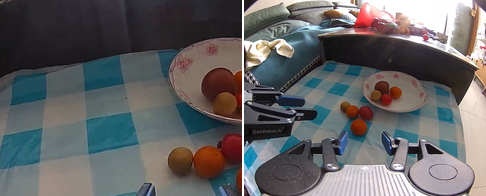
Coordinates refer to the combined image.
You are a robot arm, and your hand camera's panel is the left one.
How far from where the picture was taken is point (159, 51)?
1.346ft

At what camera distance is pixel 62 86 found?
39.0 centimetres

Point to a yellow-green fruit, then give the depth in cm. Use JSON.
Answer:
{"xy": [179, 161], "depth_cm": 24.8}

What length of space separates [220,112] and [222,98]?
1.6 cm

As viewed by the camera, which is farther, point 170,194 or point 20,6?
point 20,6

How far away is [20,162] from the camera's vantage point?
29.3 cm

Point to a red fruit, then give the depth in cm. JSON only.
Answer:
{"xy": [237, 148], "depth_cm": 24.3}

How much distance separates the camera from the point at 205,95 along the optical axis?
310 millimetres

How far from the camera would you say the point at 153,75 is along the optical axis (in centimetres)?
38.3

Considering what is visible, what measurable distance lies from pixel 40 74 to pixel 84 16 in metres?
0.11

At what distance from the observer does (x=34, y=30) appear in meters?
0.39

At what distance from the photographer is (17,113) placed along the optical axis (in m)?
0.36

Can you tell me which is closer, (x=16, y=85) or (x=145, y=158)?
(x=145, y=158)

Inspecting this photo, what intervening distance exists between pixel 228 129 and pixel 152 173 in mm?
100

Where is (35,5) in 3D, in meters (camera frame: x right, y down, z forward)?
(-0.123, -0.128, 0.359)

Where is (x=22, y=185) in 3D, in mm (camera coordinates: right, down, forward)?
(-107, 86, 269)

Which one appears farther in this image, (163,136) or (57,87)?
(57,87)

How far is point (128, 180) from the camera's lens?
0.851 feet

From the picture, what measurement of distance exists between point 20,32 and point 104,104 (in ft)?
0.56
